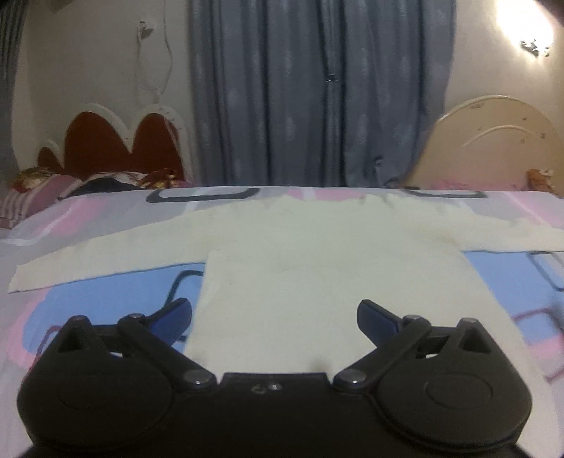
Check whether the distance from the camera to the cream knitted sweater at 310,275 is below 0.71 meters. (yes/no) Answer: yes
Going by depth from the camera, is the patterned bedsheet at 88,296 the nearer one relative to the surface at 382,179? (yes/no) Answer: yes
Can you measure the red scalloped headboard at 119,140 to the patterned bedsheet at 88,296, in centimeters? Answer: Around 134.2 centimeters, point to point.
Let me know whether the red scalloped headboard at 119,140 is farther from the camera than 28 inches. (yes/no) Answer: yes
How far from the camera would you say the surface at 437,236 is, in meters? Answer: It's 0.336 meters away.
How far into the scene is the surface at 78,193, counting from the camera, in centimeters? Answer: Around 90.6 centimeters.
